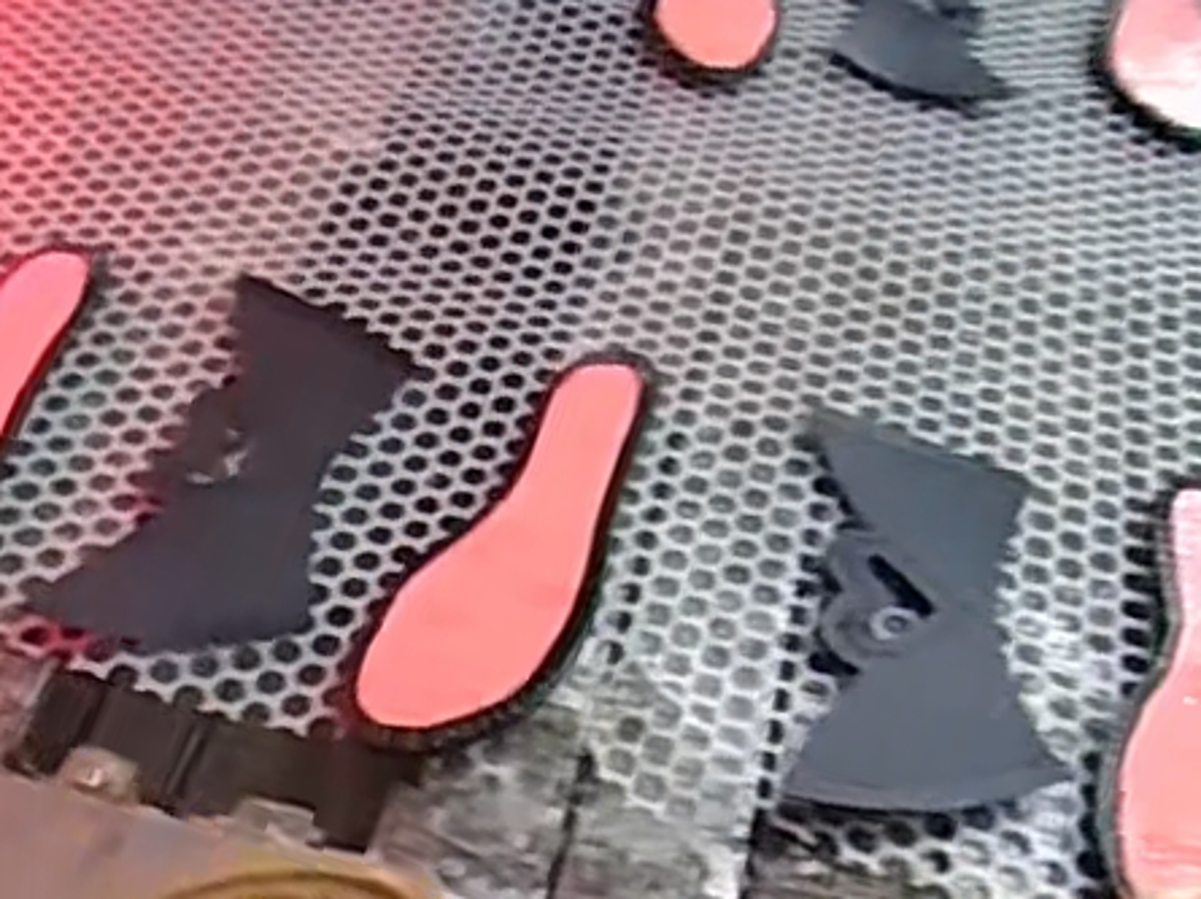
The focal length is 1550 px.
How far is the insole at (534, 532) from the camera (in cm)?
62.4
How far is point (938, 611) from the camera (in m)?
0.612
